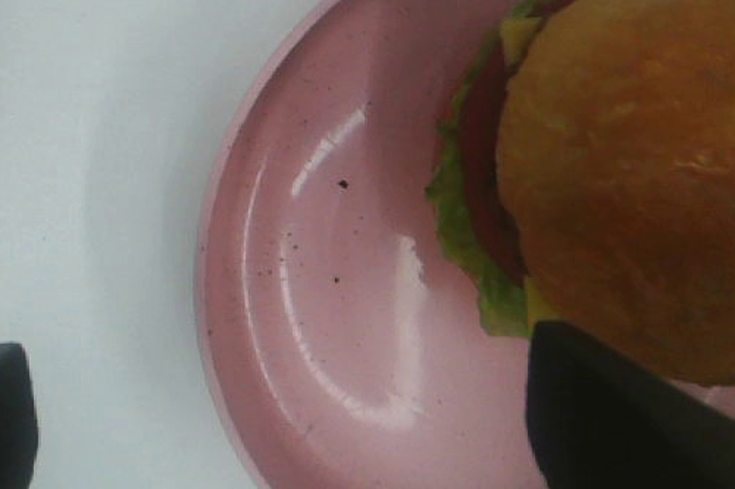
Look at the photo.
Operator: Give me the side offset to the pink plate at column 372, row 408, measured from the fingertips. (in metres)
Robot: right 0.034
Operator: vertical offset of the pink plate from the tool axis in the end effector's frame? (in metres)
Robot: down 0.072
Operator: what's the forward distance to the pink plate from the fingertips along the gripper's axis
(in metres)
Robot: 0.087
